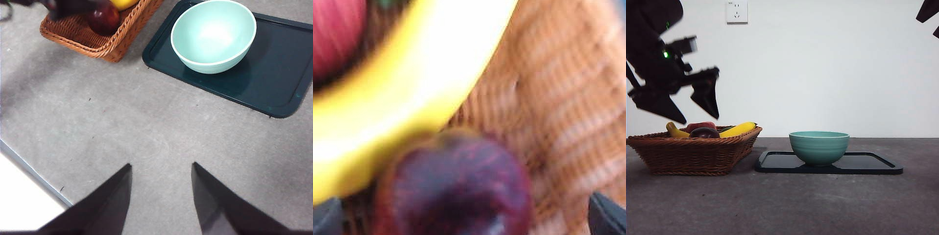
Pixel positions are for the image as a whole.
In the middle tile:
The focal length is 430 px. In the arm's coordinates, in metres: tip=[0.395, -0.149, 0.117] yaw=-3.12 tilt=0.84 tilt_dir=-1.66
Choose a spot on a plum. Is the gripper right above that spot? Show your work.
Plum: at (451, 212)
Going straight down, the gripper lands at: (463, 222)
Error right in the image: about -0.004 m
Error up in the image: about 0.003 m
Image right, in the arm's axes = (cos(yaw), sin(yaw)) = (cos(-3.12), sin(-3.12)) = (-1.000, -0.022)
Image up, in the arm's axes = (-sin(yaw), cos(yaw)) = (0.022, -1.000)
Move = error right * image right + error up * image up = -0.004 * (-1.000, -0.022) + 0.003 * (0.022, -1.000) = (0.004, -0.003) m
New position = tip + move = (0.395, -0.149) + (0.004, -0.003) = (0.399, -0.152) m
Distance to move = sqrt(0.004^2 + (-0.003)^2) = 0.005 m
Lined up (within 0.02 m)? 0.005 < 0.02, so yes
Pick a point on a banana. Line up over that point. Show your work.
Banana: at (412, 54)
Going straight down, the gripper lands at: (463, 222)
Error right in the image: about -0.019 m
Error up in the image: about 0.071 m
Image right, in the arm's axes = (cos(yaw), sin(yaw)) = (cos(-3.12), sin(-3.12)) = (-1.000, -0.022)
Image up, in the arm's axes = (-sin(yaw), cos(yaw)) = (0.022, -1.000)
Move = error right * image right + error up * image up = -0.019 * (-1.000, -0.022) + 0.071 * (0.022, -1.000) = (0.021, -0.071) m
New position = tip + move = (0.395, -0.149) + (0.021, -0.071) = (0.416, -0.220) m
Distance to move = sqrt(0.021^2 + (-0.071)^2) = 0.074 m
Lined up before moving (within 0.02 m)? 0.074 >= 0.02, so no
